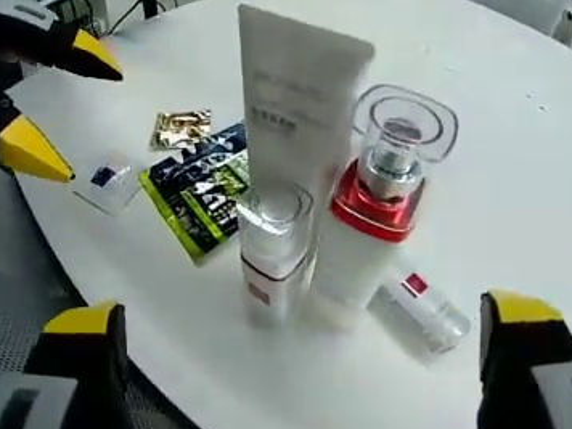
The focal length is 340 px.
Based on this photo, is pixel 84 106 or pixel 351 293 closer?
pixel 351 293

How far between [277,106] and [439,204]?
0.222 metres

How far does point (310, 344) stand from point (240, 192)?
0.470ft

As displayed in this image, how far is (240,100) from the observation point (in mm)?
383

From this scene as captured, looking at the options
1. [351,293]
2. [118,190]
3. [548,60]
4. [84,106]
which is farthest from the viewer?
[548,60]

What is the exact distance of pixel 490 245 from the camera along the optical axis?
268mm

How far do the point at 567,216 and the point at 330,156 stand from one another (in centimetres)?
33.5

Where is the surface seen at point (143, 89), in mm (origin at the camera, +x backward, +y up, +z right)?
(-393, 156, -189)

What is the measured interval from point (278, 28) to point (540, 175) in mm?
376

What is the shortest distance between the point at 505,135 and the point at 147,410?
0.478 meters

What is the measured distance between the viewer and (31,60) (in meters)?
0.173

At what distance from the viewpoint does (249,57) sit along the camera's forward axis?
0.420 ft

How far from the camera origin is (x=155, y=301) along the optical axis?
0.234 m

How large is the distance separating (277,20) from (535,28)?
3.672ft

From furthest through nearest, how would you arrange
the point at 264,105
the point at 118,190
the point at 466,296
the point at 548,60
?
the point at 548,60 > the point at 118,190 > the point at 466,296 > the point at 264,105

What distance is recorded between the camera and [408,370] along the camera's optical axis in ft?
0.683

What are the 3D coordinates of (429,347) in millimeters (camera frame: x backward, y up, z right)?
(-215, -100, 100)

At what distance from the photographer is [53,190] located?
28.7 cm

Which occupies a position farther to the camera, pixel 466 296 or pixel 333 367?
pixel 466 296

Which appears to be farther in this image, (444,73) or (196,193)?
(444,73)

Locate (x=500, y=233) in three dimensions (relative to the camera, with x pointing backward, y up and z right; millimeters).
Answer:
(-276, -27, 201)

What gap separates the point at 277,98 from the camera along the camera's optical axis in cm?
13.3

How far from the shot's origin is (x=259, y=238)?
14.5 cm
